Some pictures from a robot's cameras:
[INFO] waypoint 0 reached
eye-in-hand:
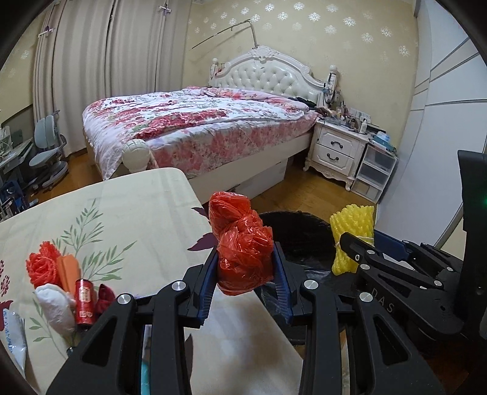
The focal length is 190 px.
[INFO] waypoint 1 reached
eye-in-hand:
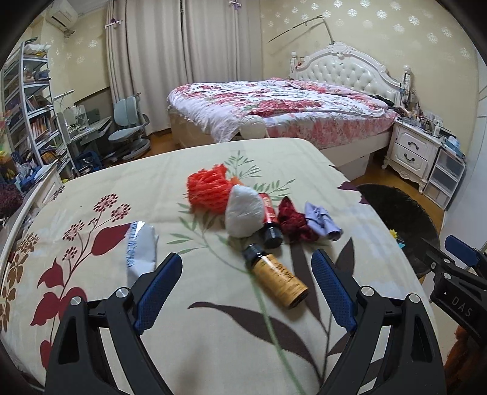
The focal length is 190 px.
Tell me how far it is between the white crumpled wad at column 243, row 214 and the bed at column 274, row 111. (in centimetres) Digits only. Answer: 64.9
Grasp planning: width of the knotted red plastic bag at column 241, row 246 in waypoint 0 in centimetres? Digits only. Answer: 3.3
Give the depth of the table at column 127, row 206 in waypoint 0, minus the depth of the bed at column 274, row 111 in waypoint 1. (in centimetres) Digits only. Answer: -43.6
